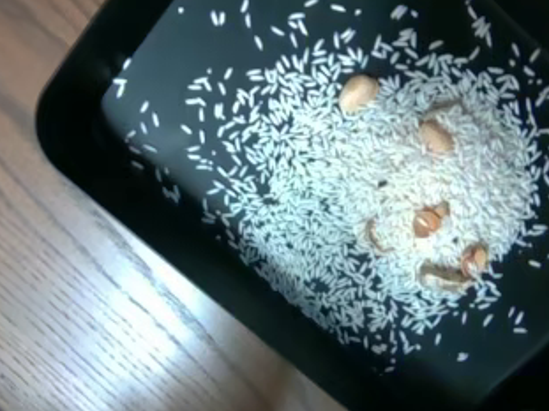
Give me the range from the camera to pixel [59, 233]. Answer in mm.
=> 298
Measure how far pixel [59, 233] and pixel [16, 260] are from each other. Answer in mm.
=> 30
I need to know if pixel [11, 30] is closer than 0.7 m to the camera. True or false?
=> true
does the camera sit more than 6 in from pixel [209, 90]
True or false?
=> true
